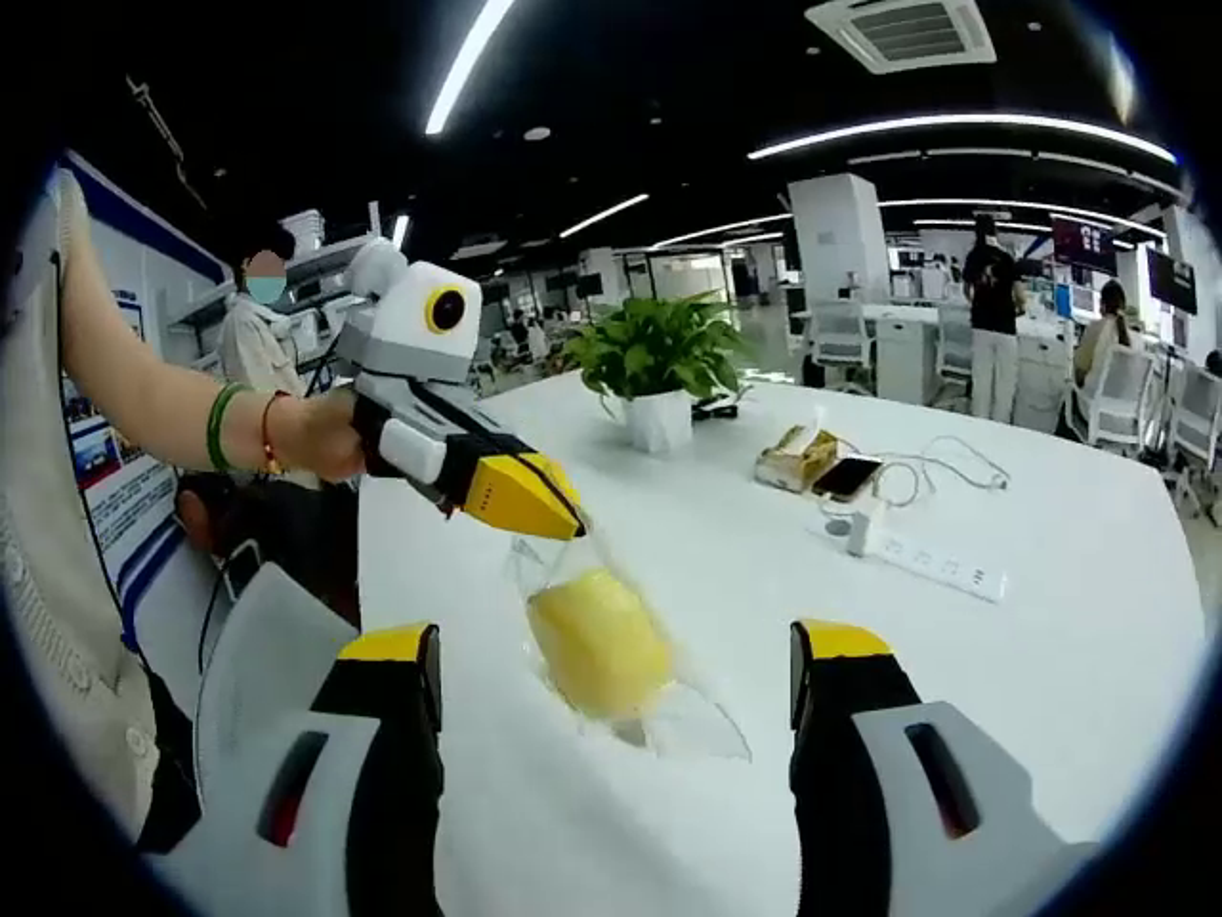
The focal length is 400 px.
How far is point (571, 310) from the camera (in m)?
5.86
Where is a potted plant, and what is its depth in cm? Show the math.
Pixel: (659, 352)
Edges: (621, 398), (716, 318)
Size in the image = sqrt((716 - 621)**2 + (398 - 318)**2) = 124 px
Real size ~ 25.2 cm
Distance from the camera = focal length * real size / size in the image = 400 * 25.2 / 124 = 81.3 cm
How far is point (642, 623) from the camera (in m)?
0.17
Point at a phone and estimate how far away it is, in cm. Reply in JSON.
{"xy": [842, 482], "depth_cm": 56.9}
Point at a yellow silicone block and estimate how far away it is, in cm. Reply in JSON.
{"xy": [604, 648], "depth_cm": 15.8}
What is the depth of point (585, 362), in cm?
84.3
